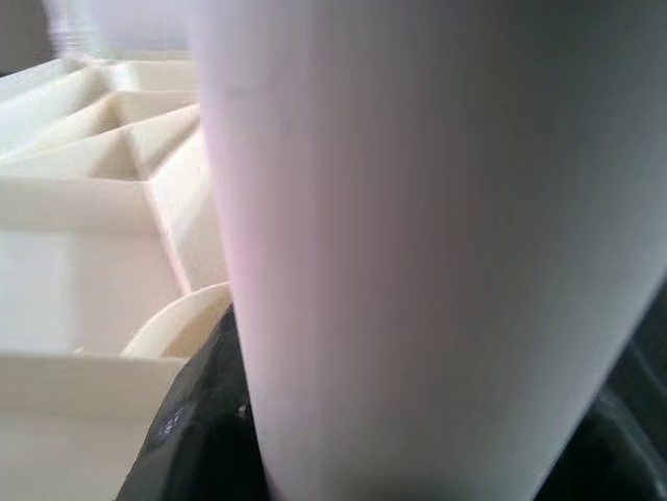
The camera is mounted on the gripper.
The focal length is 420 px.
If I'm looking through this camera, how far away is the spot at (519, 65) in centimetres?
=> approx. 3.7 cm
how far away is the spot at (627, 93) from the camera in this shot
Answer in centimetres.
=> approx. 3.9 cm
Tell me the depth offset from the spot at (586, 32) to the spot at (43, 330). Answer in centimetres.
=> approx. 14.5 cm
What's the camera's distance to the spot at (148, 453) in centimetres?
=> approx. 5.7 cm
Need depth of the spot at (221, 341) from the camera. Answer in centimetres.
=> approx. 6.8 cm
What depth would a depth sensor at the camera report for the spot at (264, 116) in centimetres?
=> approx. 4.5 cm
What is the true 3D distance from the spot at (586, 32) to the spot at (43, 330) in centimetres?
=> approx. 21.4 cm
